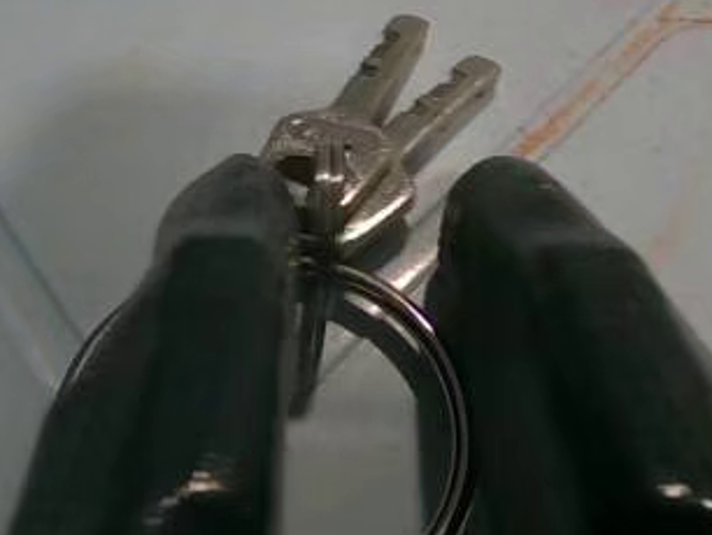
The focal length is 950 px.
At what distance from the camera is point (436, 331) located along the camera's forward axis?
10.5 centimetres

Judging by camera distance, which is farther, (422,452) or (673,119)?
(673,119)

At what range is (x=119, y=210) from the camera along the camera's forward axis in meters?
0.111

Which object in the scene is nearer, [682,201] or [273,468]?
[273,468]

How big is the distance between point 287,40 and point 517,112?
0.033 metres

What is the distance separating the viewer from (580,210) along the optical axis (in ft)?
0.329

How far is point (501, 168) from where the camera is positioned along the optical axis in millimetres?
112

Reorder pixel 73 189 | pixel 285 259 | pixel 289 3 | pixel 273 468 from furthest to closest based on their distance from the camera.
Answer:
1. pixel 289 3
2. pixel 73 189
3. pixel 285 259
4. pixel 273 468

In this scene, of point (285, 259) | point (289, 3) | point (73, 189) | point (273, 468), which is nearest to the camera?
point (273, 468)

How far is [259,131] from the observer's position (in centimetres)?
11.9

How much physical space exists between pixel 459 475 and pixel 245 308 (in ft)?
0.101

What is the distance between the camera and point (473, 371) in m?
0.101

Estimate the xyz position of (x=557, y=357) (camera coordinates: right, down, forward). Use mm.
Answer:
(15, 7, 74)

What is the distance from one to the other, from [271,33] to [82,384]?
0.227 ft

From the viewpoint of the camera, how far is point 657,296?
0.079 meters

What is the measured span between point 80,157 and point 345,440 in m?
0.048

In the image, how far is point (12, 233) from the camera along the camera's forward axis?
0.355ft

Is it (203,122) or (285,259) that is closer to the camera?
(285,259)

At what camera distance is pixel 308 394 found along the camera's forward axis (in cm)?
10.3

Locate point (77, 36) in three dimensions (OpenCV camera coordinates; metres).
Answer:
(-0.039, -0.032, 0.126)

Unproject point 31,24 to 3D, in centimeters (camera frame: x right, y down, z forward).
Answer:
(-4.6, -3.4, 12.7)

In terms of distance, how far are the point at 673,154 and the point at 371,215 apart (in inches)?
1.70
